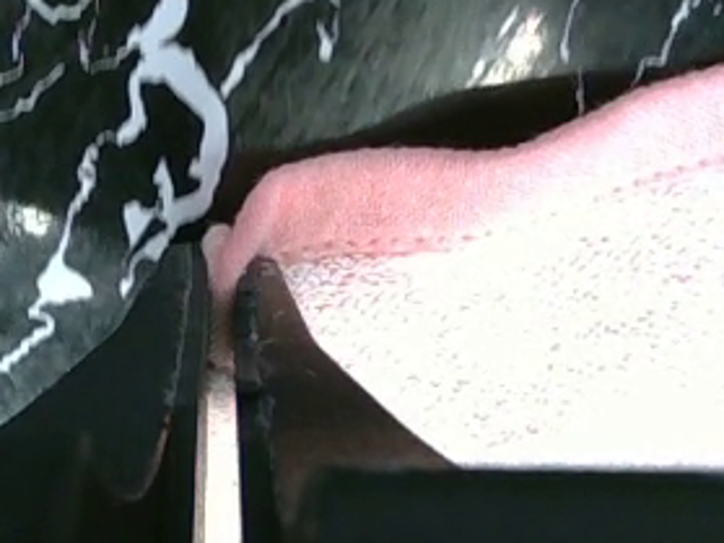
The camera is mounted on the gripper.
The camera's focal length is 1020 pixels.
depth at the spot at (131, 248) ... 5.8 inches.
the spot at (258, 3) camera range ... 5.1 inches.
the spot at (278, 151) z distance from camera ... 5.6 inches.
depth to the spot at (624, 450) ... 7.3 inches.
estimated 3D distance, the spot at (688, 250) to the spot at (258, 3) ... 3.1 inches.
the spot at (688, 250) depth value ... 6.4 inches.
